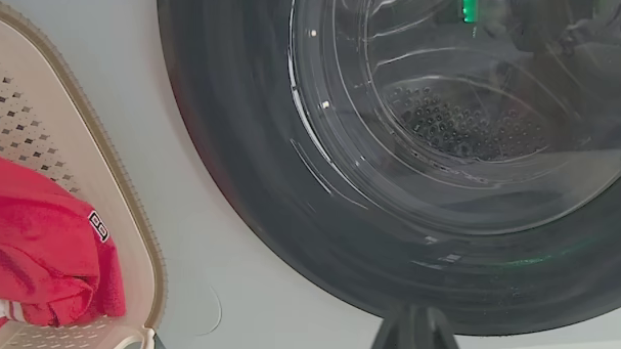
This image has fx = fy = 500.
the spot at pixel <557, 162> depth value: 0.401 m
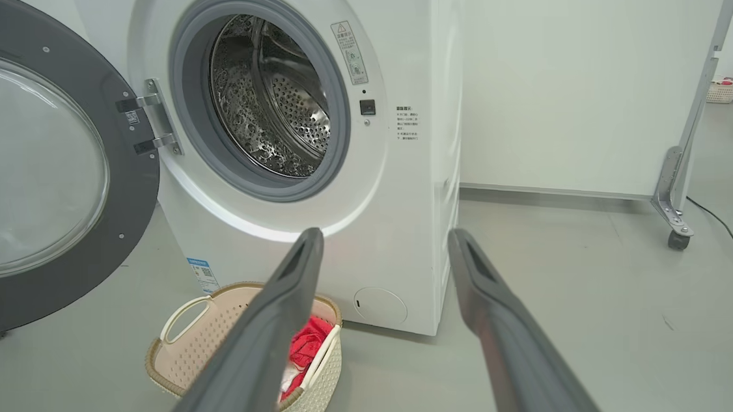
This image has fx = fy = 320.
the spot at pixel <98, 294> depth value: 0.844 m
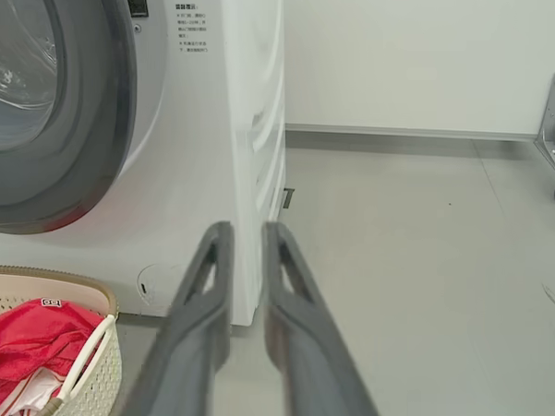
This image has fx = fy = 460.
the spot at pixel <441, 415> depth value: 0.557 m
